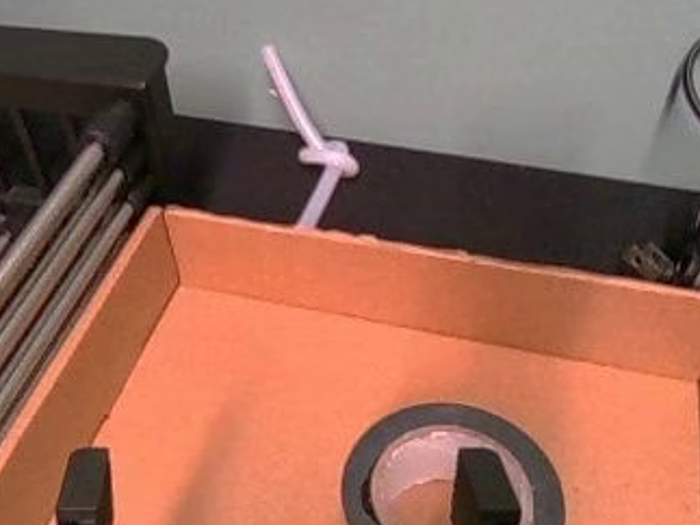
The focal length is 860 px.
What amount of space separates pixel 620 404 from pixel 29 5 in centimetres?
32.9

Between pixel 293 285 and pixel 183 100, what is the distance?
0.151m

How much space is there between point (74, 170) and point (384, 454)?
134 mm

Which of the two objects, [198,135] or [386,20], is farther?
[198,135]

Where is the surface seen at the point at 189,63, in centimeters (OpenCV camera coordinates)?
(-7.9, -9.7, 40.8)

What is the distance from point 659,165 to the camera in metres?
0.380

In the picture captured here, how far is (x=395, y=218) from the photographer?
1.221 feet

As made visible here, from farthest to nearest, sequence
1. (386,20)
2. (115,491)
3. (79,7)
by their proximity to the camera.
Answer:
(79,7)
(386,20)
(115,491)

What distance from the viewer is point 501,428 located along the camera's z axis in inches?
10.23

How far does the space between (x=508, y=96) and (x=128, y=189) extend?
17.0 centimetres

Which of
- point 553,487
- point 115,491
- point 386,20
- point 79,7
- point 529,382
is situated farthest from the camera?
point 79,7

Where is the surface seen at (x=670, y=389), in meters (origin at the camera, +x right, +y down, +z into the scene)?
(0.107, 0.042, 0.302)

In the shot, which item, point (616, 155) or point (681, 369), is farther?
point (616, 155)

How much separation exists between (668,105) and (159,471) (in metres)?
0.248

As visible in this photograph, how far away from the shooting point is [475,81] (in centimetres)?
37.4

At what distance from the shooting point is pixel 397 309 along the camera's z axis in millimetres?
317

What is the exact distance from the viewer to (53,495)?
26.9 centimetres

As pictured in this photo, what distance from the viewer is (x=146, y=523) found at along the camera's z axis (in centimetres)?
27.1

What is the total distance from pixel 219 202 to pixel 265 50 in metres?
0.074

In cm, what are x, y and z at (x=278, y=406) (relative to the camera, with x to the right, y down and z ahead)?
(-2.6, 5.0, 30.2)

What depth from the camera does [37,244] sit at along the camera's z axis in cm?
25.4

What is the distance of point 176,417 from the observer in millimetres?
299
